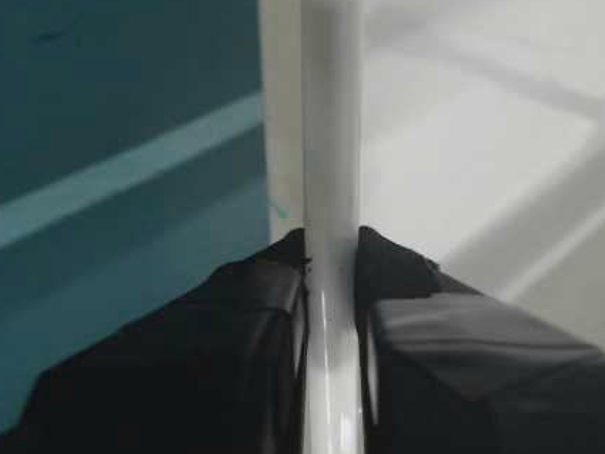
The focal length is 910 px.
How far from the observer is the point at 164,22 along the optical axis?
10.70 inches

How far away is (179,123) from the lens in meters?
0.288

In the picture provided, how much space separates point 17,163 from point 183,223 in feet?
0.212

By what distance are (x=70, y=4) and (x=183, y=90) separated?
4.7 centimetres

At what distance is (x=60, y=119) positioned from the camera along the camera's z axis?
0.851 ft

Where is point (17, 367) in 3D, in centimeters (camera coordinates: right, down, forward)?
(-8.6, 4.3, 27.8)

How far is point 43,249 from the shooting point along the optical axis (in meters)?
0.270

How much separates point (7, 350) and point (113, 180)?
0.195 ft

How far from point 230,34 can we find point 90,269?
0.086m

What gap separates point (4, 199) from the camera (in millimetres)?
256

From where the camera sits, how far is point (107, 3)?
257 mm

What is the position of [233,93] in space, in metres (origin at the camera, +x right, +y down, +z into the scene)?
(-0.023, -0.044, 0.299)

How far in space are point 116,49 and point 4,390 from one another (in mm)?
108

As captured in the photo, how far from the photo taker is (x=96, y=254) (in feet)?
0.931

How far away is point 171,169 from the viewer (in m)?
0.292

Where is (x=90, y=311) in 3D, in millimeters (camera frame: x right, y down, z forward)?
(-67, 27, 290)

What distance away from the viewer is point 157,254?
30.0 cm

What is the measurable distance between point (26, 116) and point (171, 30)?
0.052 meters
